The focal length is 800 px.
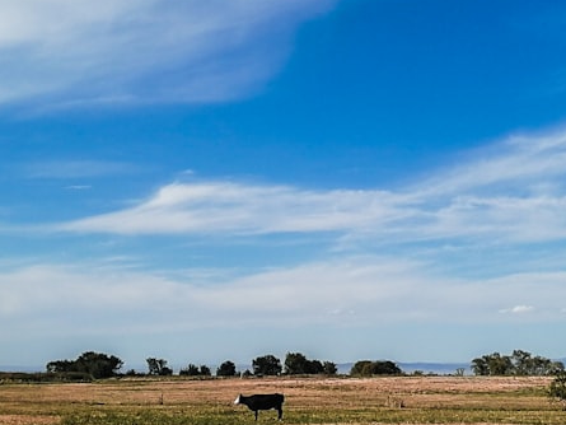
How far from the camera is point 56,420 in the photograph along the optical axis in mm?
59115

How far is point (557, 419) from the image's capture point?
58.8m

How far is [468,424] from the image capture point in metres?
52.2

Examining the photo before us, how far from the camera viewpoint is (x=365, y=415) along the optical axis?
62.0 m

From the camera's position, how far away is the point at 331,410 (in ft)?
232
